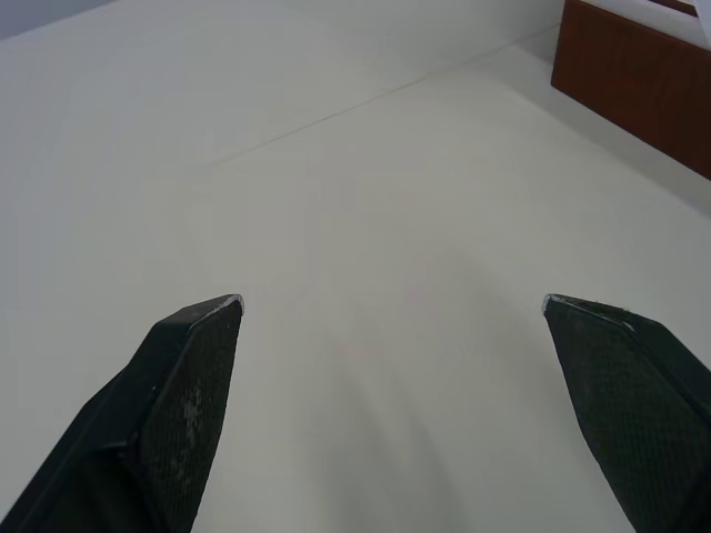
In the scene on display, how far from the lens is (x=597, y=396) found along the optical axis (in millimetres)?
79

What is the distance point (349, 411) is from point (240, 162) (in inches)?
7.04

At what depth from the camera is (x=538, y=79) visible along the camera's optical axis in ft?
0.902

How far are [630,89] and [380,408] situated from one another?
20.0 centimetres

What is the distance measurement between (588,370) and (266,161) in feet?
0.756

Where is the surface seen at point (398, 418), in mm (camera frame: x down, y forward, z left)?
(56, 161, -15)

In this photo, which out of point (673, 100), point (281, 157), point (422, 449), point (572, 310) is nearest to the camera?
point (572, 310)

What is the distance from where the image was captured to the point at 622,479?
0.073 meters

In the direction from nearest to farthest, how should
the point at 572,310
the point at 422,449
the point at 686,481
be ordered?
the point at 686,481 < the point at 572,310 < the point at 422,449

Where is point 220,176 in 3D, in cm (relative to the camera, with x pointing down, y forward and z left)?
(-5.6, 27.2, 8.4)

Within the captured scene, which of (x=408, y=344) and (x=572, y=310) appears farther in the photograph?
(x=408, y=344)

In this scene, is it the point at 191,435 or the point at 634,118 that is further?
the point at 634,118

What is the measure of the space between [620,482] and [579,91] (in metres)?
0.238

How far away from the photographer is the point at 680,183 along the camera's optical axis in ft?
0.669

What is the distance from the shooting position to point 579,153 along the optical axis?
22.8cm

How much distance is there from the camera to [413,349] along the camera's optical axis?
176mm

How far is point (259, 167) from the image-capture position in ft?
0.885

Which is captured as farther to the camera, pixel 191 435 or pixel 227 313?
pixel 227 313

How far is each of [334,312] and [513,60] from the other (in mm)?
221

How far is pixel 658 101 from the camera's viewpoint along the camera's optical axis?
20.9 centimetres

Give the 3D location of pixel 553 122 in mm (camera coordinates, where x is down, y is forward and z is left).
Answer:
(-81, 247, -112)

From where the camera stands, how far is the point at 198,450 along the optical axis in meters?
0.072

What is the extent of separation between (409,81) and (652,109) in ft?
0.485
